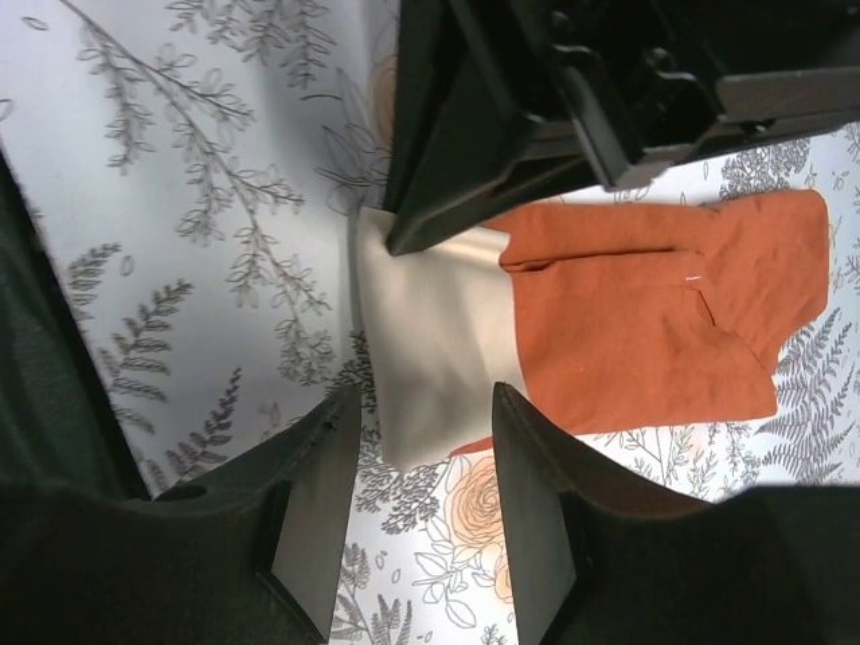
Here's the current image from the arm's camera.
[request] How much reach is still needed along the approach axis to get level with the floral table cover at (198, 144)? (Unit: metres) No need to be exact.
[reply] 0.05 m
[request] With a tolerance of 0.043 m, is the gripper pointed at the floral table cover?
[reply] no
